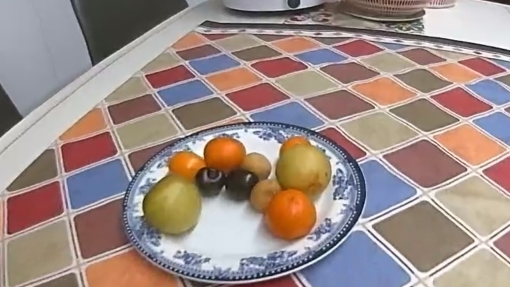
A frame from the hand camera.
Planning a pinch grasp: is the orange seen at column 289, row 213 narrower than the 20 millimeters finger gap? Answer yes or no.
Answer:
No
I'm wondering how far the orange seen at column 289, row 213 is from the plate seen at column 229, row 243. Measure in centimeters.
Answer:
Roughly 5.5 centimeters
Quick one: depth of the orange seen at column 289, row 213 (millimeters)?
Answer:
Roughly 313 millimeters
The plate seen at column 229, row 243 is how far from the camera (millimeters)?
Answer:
Roughly 329 millimeters
